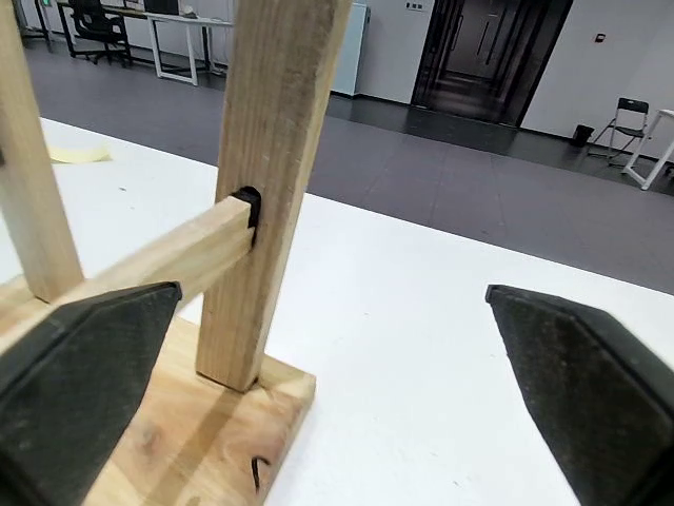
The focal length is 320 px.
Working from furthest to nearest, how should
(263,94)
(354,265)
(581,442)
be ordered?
1. (354,265)
2. (263,94)
3. (581,442)

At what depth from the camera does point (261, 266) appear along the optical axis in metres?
0.154

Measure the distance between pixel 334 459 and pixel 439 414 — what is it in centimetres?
8.0

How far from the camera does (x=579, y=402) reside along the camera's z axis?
0.205 feet

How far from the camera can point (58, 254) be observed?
21.2 centimetres

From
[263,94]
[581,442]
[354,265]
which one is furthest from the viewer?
[354,265]

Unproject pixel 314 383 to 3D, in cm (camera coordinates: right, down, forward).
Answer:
(-1.4, 7.3, 20.8)

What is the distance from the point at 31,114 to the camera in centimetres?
17.3

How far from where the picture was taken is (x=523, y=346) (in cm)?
8.0

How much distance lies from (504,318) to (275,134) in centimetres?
10.5

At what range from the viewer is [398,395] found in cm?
23.0

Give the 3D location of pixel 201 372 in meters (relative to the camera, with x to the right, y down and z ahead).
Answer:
(-0.082, 0.063, 0.198)

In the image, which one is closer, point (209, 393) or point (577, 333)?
point (577, 333)

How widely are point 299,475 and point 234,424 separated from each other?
4.7cm

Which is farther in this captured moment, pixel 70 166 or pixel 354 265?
pixel 70 166

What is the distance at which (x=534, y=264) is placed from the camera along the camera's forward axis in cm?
40.1

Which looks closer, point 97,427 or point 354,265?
point 97,427

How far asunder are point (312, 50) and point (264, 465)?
0.188m

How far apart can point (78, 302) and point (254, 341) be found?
0.113 meters

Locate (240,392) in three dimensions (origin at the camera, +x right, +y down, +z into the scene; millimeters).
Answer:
(-57, 74, 195)

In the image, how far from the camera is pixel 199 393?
0.192m

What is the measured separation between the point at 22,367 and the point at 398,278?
1.031 ft

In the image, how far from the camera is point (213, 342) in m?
0.184
